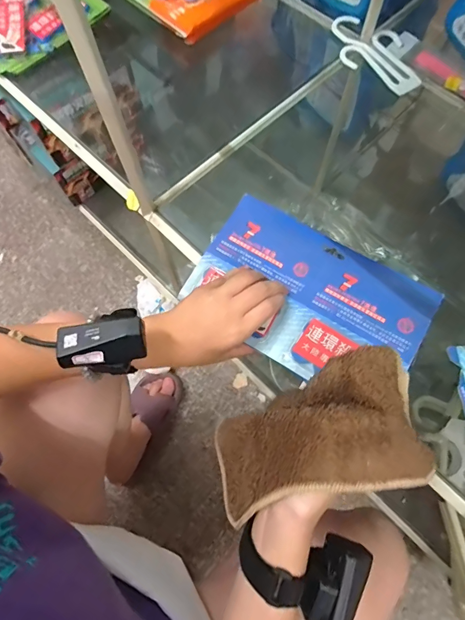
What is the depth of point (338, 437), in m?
0.297
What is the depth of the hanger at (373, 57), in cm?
51.9
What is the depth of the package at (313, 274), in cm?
39.2
